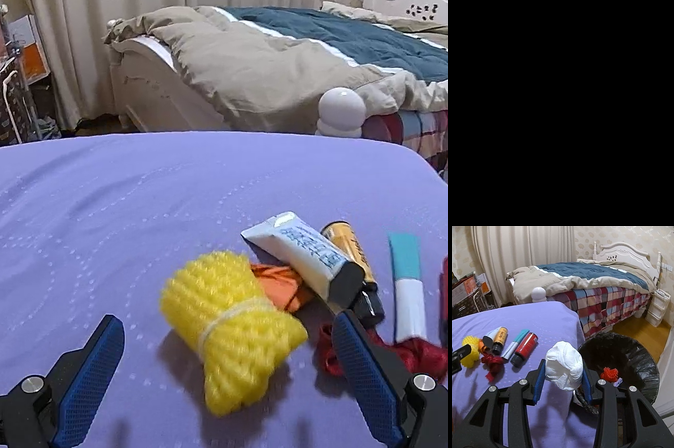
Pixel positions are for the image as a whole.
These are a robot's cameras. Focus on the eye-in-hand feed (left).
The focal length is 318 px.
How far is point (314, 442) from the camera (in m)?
0.123
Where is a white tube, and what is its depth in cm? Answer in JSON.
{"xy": [299, 250], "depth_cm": 17.1}
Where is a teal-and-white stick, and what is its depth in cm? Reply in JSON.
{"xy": [406, 286], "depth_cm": 17.4}
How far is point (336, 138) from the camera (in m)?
0.324
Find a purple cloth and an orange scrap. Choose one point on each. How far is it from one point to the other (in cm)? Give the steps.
Purple cloth: pixel (17, 250), depth ≈ 21.2 cm
Orange scrap: pixel (279, 283), depth ≈ 17.2 cm
Offset across the image ≈ 19.7 cm
Depth offset = 21.2 - 17.2 = 4.0 cm
Total distance = sqrt(offset across the image^2 + depth offset^2) = sqrt(19.7^2 + 4.0^2) = 20.1 cm
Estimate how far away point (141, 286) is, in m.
0.192
